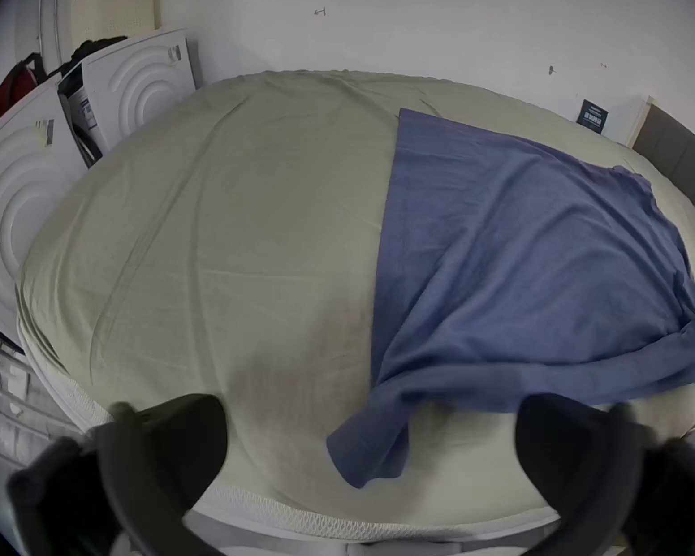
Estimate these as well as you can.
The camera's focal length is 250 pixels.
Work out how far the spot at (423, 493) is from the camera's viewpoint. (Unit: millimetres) 117
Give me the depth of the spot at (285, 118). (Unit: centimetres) 44
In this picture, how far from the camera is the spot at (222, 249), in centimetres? 23
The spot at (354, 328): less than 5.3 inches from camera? no
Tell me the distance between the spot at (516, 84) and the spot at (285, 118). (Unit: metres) 1.00
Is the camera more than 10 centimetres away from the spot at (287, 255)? yes
